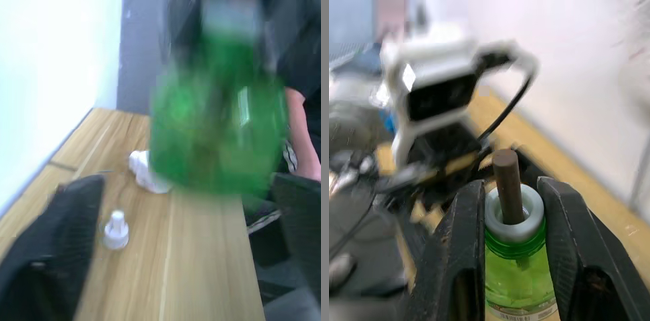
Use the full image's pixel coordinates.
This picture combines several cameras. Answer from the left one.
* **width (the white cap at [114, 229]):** 2.7 centimetres
